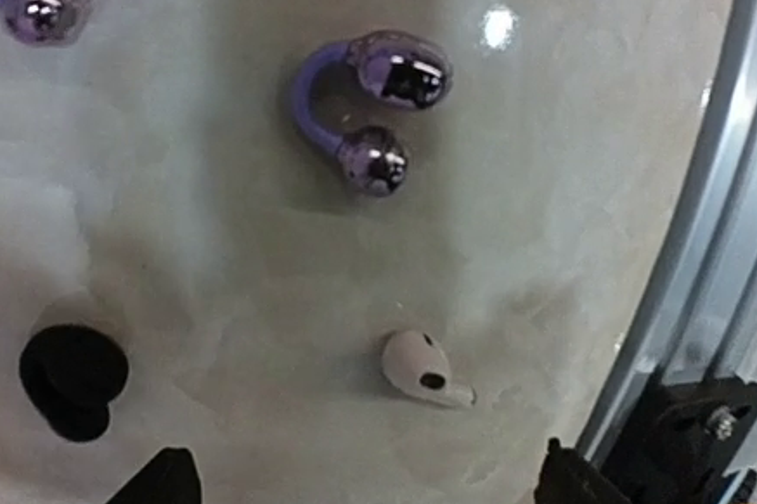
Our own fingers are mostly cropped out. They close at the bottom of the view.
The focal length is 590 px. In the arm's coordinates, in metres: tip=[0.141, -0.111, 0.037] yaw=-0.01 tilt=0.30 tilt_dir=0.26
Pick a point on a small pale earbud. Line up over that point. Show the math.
Small pale earbud: at (414, 364)
Going straight down, the gripper lands at: (319, 360)
Error right in the picture ≈ 0.020 m
Error up in the picture ≈ 0.000 m
Picture right, in the arm's axes = (cos(yaw), sin(yaw)) = (cos(-0.01), sin(-0.01)) = (1.000, -0.010)
Picture up, in the arm's axes = (-sin(yaw), cos(yaw)) = (0.010, 1.000)
Move = error right × picture right + error up × picture up = 0.020 × (1.000, -0.010) + 0.000 × (0.010, 1.000) = (0.020, 0.000) m
New position = tip + move = (0.141, -0.111) + (0.020, 0.000) = (0.161, -0.111) m
Length of the move = √(0.020² + 0.000²) = 0.02000 m
Lined up before moving (within 0.02 m)? 0.02000 ≥ 0.02, so no
